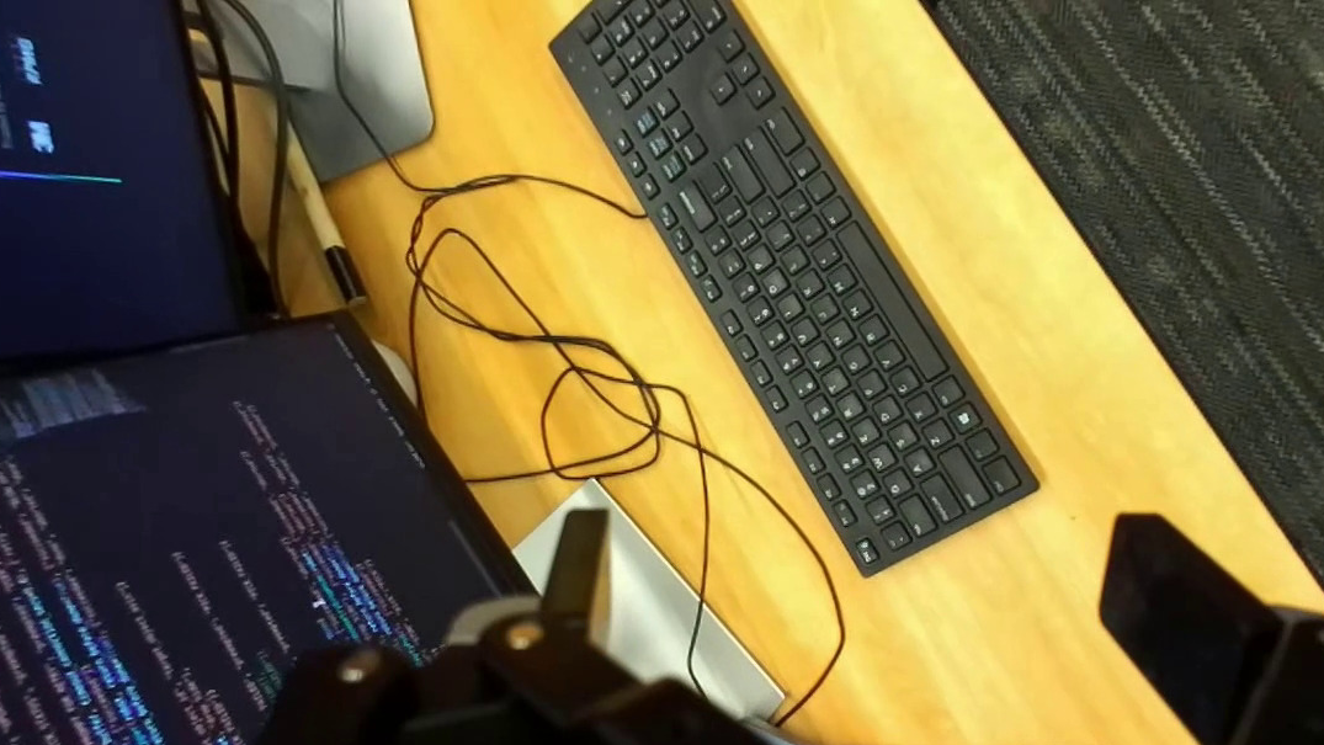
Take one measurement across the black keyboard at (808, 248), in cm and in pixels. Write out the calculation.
Actual size ≈ 13.0 cm
Opposite edges: (707, 309), (866, 215)
Size in pixels = √((866 - 707)² + (309 - 215)²) = 185 px
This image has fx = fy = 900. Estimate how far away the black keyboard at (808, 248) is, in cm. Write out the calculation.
Distance = focal length · actual size / size in pixels = 900 · 13.0 / 185 = 63.2 cm
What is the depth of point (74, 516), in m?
0.475
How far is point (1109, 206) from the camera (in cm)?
124.9
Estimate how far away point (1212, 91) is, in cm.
116.2
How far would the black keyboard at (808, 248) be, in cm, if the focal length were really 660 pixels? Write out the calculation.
Distance = focal length · actual size / size in pixels = 660 · 13.0 / 185 = 46.4 cm
